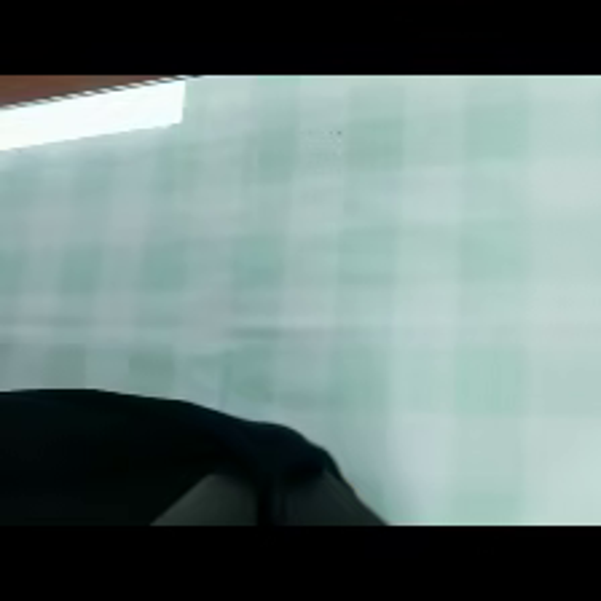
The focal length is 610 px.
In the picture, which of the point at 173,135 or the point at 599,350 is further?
the point at 173,135

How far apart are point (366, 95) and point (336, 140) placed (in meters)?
0.039

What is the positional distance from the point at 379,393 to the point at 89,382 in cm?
22.7

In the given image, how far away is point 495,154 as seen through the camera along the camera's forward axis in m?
0.405

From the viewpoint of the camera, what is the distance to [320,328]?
42.4cm

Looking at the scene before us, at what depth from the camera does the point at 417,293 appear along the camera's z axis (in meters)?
0.405

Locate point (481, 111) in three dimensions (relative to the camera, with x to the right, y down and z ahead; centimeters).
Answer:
(14.8, -15.0, 41.5)

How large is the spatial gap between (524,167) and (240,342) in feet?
0.727

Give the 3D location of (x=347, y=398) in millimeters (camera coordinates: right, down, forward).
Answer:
(57, 42, 404)

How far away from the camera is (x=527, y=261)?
1.259ft

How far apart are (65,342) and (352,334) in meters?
0.238

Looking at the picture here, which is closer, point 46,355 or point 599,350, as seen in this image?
point 599,350

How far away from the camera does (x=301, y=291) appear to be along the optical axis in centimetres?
43.6

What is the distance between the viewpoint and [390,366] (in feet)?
1.310

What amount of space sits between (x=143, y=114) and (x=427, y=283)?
28.1 cm

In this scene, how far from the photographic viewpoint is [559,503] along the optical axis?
0.342 m

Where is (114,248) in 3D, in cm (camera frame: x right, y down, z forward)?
(-12.0, -7.0, 50.2)

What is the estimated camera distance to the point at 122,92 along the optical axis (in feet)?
1.740

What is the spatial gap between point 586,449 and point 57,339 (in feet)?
1.273

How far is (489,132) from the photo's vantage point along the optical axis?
0.410m
